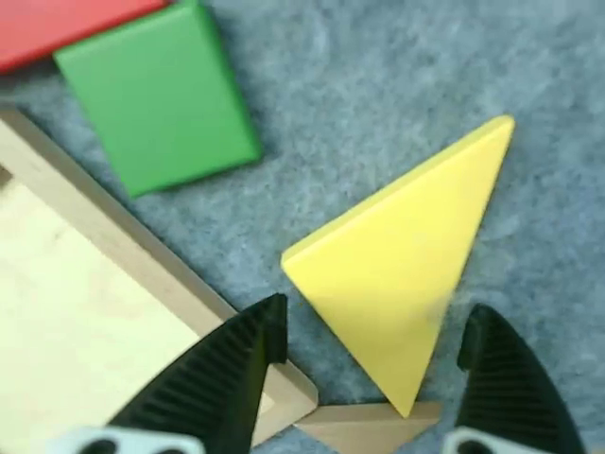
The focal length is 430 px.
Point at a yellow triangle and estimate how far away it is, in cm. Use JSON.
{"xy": [397, 266], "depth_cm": 11.5}
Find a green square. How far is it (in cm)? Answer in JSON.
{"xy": [156, 95], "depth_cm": 9.7}
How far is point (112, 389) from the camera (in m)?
0.145
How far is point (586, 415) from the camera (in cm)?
14.7
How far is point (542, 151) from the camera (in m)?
0.111
